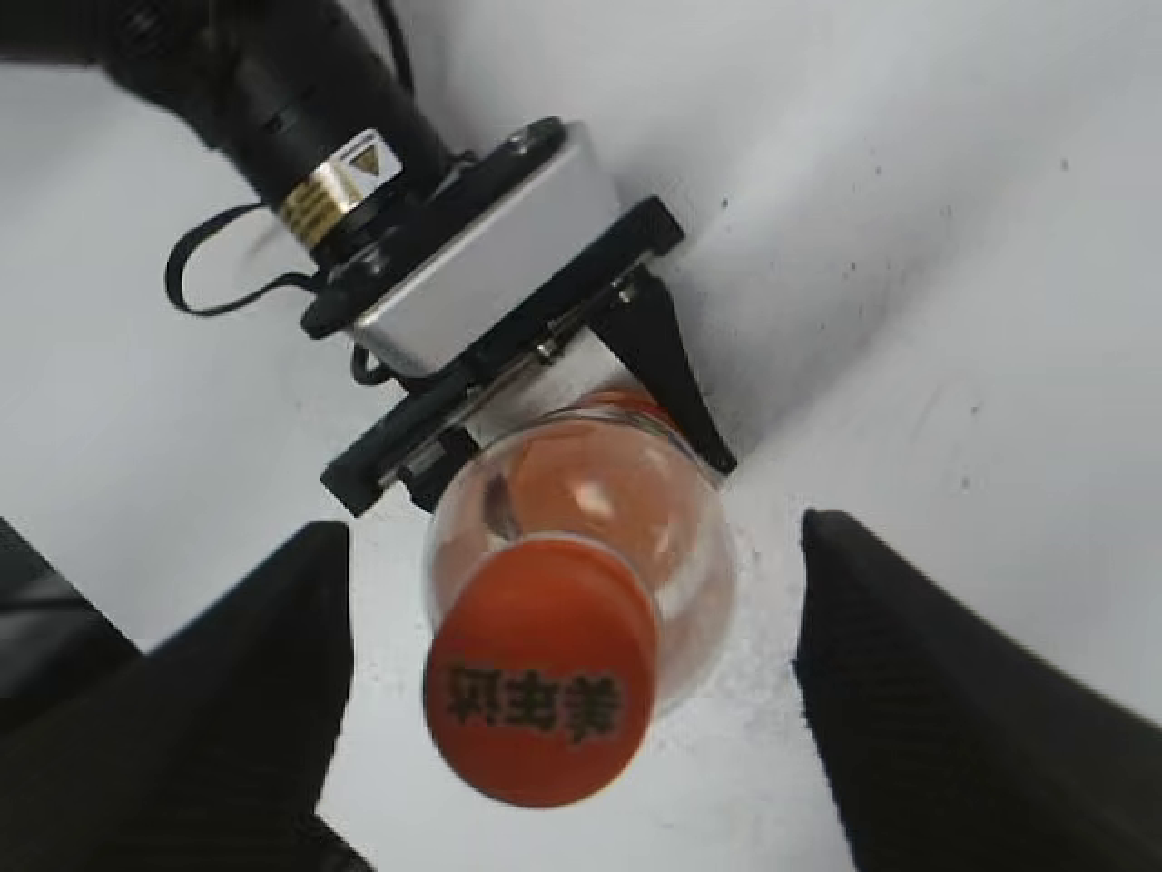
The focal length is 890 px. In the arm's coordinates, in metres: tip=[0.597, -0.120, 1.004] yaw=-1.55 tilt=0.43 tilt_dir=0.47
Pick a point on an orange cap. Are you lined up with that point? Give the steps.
Orange cap: pixel (540, 678)
Where the gripper would land: (576, 589)
Gap right in the image ~ 0.000 m
Gap up in the image ~ -0.006 m
Image right, in the arm's axes = (cos(yaw), sin(yaw)) = (cos(-1.55), sin(-1.55)) = (0.021, -1.000)
Image up, in the arm's axes = (-sin(yaw), cos(yaw)) = (1.000, 0.021)
Move = gap right * image right + gap up * image up = 0.000 * (0.021, -1.000) + (-0.006) * (1.000, 0.021) = (-0.006, 0.000) m
New position = tip + move = (0.597, -0.120) + (-0.006, 0.000) = (0.591, -0.120) m
Length of the move = sqrt((-0.006)**2 + 0.000**2) = 0.006 m
Lined up (within 0.02 m)? 0.006 < 0.02, so yes
